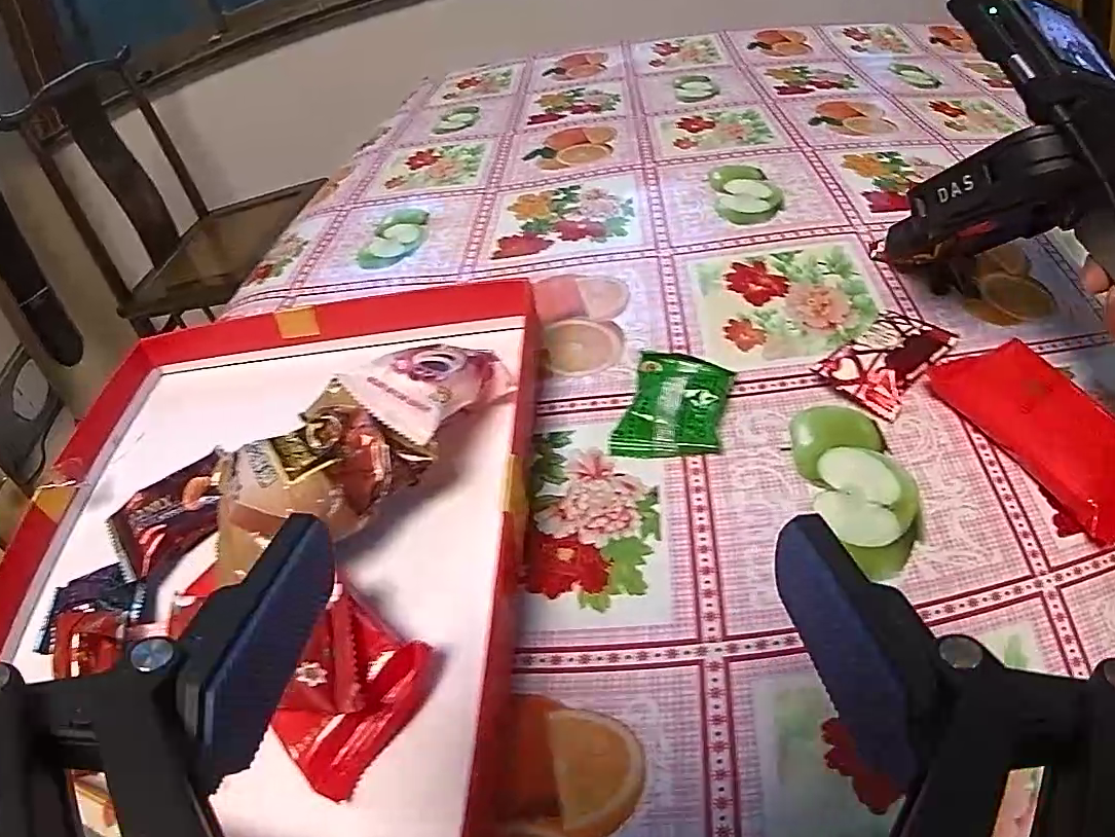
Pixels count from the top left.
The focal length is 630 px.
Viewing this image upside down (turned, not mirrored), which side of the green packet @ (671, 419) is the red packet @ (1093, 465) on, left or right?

left

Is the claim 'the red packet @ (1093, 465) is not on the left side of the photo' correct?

yes

